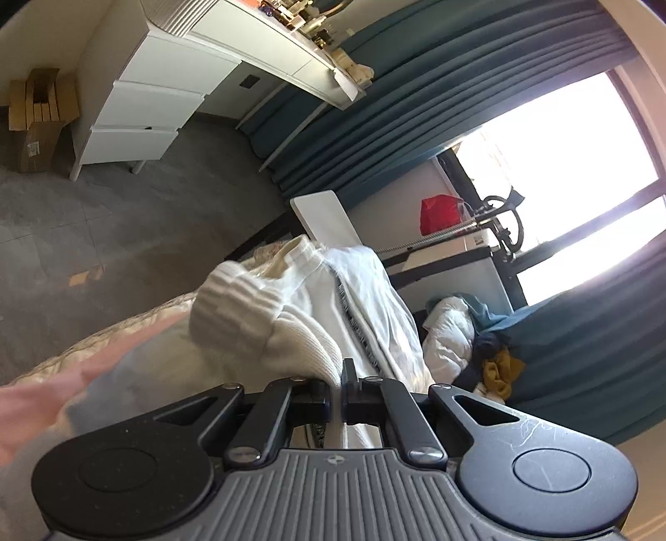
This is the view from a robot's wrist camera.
Q1. Give me the range from the camera to the spot at pixel [518, 79]. Round it.
A1. 1.2 m.

Q2. Is the spot at pixel [249, 87] in excess of 0.88 m from the lens? Write 1 for yes and 0 for no.
A2. 1

Q3. Estimate the distance from the camera to the spot at pixel [106, 253]. Round it.
A3. 0.8 m.

Q4. From the spot at pixel [596, 266], how far is the spot at pixel [306, 107]? Round it.
A4. 2.1 m.

Q5. Less than 3 m from the camera: is that where the spot at pixel [596, 266] is? Write 1 for yes and 0 for no.
A5. 1

Q6. What's the distance to the spot at pixel [441, 289] from the camera position? Round it.
A6. 1.7 m.

Q7. What distance separates the spot at pixel [306, 107] from the camera? Round it.
A7. 1.6 m.

